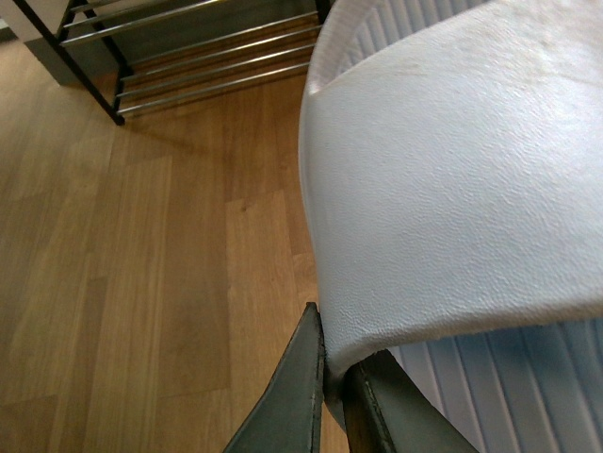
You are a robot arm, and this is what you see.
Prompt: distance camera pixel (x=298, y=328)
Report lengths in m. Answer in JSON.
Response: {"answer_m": 0.078}

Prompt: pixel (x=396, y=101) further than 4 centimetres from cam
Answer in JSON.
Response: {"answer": true}

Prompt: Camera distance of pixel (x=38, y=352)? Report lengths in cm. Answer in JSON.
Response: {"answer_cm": 62.6}

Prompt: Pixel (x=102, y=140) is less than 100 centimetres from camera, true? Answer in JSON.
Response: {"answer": true}

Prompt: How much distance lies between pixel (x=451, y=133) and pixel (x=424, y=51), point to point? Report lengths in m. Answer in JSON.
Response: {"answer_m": 0.024}

